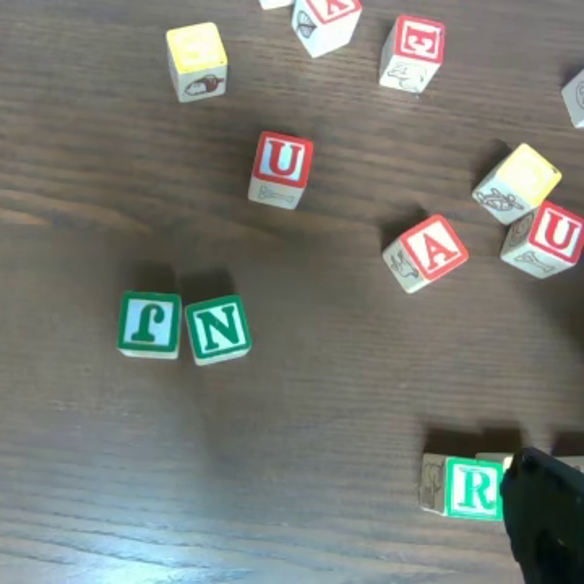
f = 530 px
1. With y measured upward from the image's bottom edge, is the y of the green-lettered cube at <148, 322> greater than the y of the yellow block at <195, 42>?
No
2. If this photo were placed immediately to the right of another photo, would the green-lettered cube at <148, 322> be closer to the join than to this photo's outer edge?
Yes
